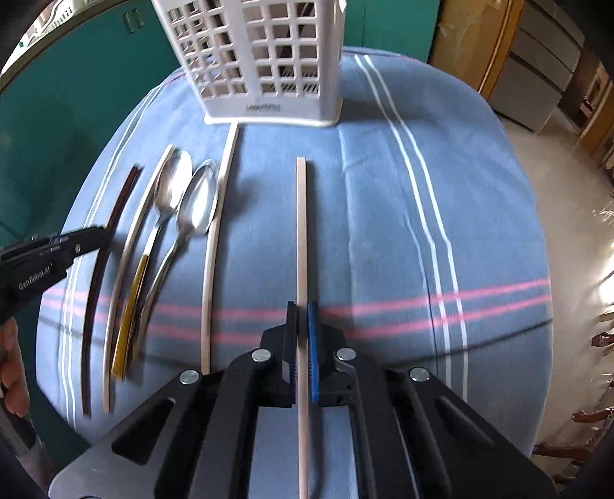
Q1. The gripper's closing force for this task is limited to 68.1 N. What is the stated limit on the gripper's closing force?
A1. The closing force is limited to 68.1 N.

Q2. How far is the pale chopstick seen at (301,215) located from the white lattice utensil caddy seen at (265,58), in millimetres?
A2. 127 millimetres.

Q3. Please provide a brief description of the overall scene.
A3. A black gripper holds or hovers over a thin pale stick above a surface covered with a blue striped cloth. Two spoons and several other thin sticks lie to the left, and a white lattice container stands at the far side. Part of a second black device and a person's fingers are visible at the left edge.

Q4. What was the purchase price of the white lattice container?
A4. The photograph cannot show that.

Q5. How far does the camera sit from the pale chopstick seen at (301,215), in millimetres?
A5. 157 millimetres.

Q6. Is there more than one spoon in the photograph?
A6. Yes, there are two.

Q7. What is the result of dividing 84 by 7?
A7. The result is 12.

